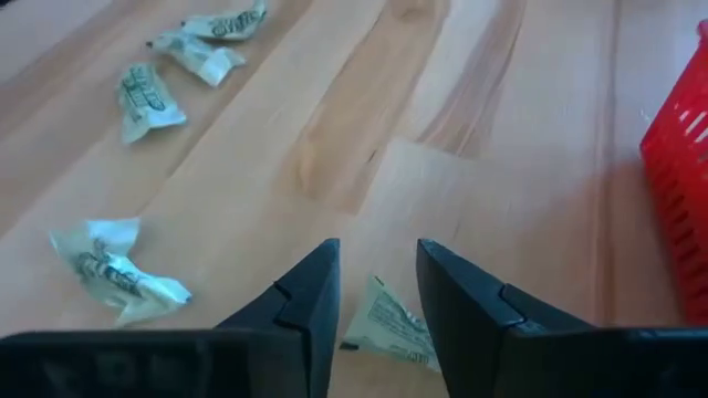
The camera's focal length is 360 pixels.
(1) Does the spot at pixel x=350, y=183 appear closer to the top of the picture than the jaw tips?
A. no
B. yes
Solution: B
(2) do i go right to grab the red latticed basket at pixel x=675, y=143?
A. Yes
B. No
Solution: A
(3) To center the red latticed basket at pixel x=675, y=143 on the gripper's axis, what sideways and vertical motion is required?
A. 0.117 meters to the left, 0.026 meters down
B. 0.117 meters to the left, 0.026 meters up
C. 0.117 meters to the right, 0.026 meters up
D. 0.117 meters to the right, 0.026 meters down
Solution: C
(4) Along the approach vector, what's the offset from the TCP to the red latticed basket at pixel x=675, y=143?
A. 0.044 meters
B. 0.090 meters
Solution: A
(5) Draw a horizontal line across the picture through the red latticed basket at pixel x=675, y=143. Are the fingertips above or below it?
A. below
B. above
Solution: A
